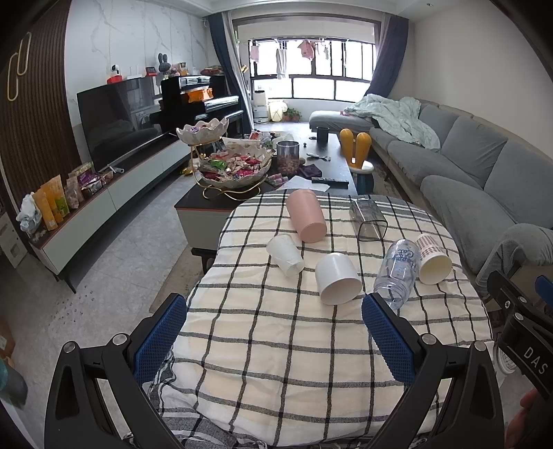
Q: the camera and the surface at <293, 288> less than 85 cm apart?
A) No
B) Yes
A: B
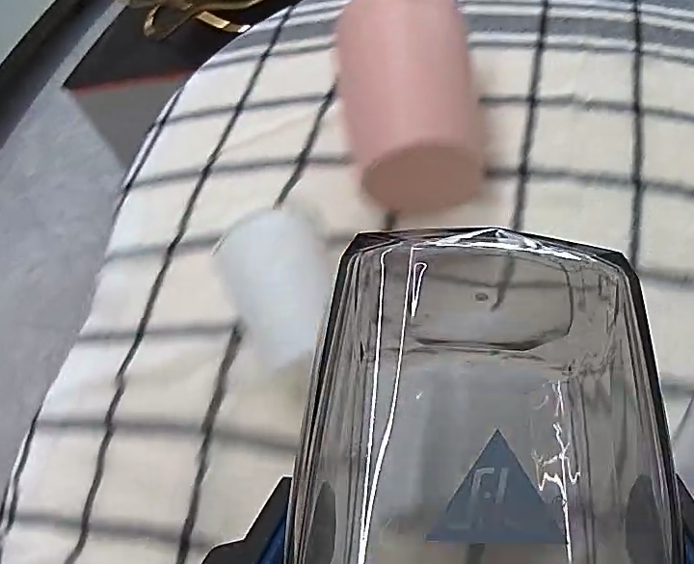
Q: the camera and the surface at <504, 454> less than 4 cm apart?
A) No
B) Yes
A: A
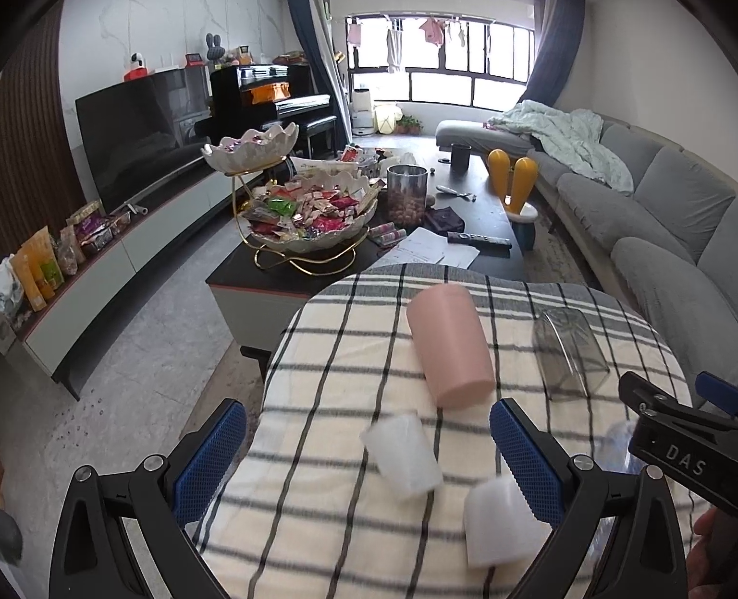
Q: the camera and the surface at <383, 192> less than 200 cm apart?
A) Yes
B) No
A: A
